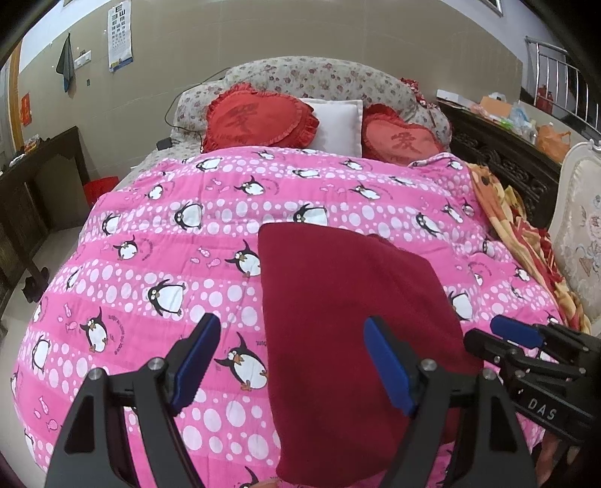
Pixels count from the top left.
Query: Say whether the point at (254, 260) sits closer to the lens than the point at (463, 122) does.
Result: Yes.
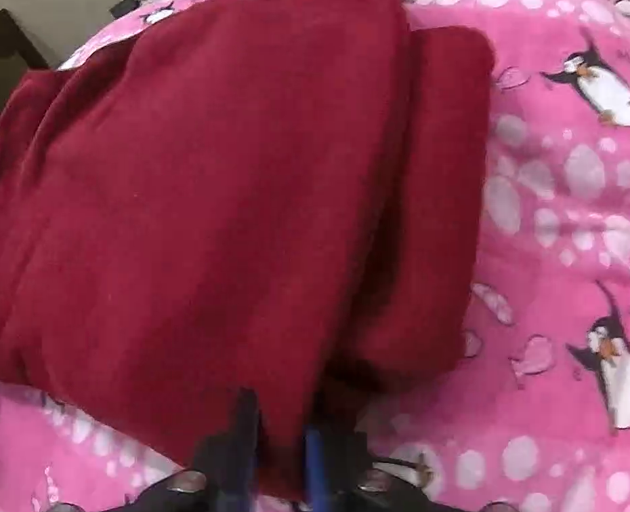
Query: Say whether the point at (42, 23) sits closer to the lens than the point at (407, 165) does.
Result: No.
